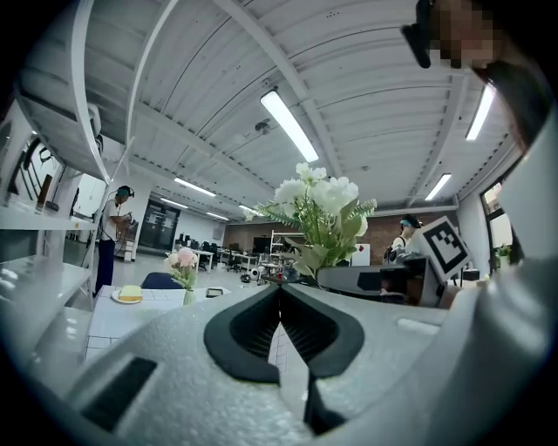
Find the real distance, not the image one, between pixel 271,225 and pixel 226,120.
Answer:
3608 millimeters.
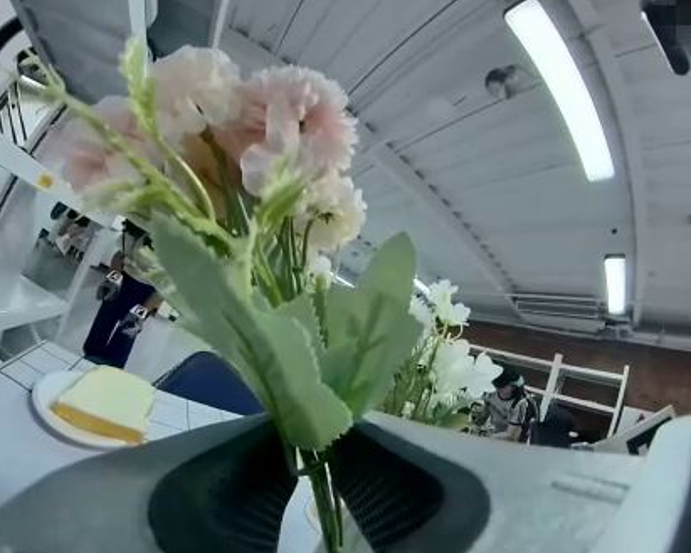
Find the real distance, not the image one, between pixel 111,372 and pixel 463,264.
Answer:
4177 millimeters.
